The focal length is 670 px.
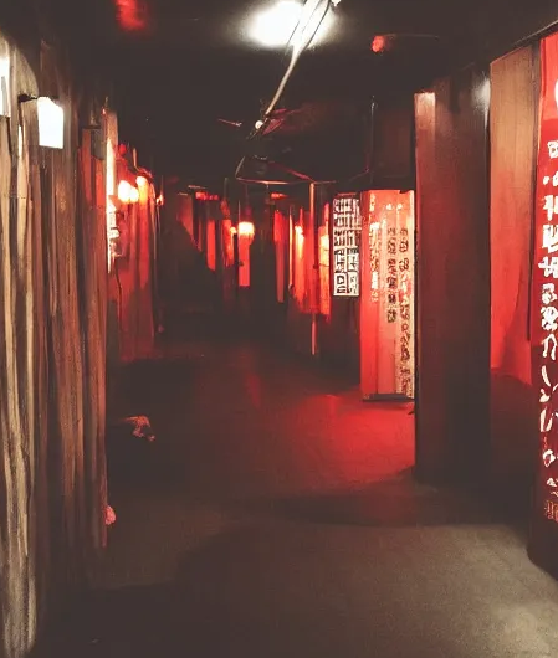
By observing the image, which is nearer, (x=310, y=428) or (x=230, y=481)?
(x=230, y=481)

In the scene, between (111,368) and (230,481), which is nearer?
(230,481)

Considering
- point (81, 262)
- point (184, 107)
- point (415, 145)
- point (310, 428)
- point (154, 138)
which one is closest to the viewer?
point (81, 262)

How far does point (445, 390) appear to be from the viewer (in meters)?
9.28

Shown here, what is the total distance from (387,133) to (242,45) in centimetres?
436

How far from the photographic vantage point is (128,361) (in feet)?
56.1

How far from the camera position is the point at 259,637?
579 centimetres

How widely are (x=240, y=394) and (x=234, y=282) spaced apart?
13089 mm

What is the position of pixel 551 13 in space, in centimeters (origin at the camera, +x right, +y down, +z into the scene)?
(257, -298, 606)

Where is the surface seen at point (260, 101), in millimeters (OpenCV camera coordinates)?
(-389, -4746, 13628)

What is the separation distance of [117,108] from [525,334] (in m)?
8.48

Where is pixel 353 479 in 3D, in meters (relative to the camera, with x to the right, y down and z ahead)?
(1.03, 2.06, 9.49)

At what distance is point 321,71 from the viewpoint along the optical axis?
33.6 ft

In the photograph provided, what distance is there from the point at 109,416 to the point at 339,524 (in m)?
5.40

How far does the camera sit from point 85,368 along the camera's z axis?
21.7ft

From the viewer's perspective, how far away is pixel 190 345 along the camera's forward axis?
22.3m

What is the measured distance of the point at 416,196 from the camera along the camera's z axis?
29.6 feet

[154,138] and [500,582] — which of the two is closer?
[500,582]

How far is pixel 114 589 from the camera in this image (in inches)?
258

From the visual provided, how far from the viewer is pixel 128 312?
16203 mm

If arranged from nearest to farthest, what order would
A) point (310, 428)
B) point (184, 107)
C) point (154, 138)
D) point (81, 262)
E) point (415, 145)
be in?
point (81, 262), point (415, 145), point (310, 428), point (184, 107), point (154, 138)

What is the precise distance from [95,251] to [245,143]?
37.7ft

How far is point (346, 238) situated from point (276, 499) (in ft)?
22.2
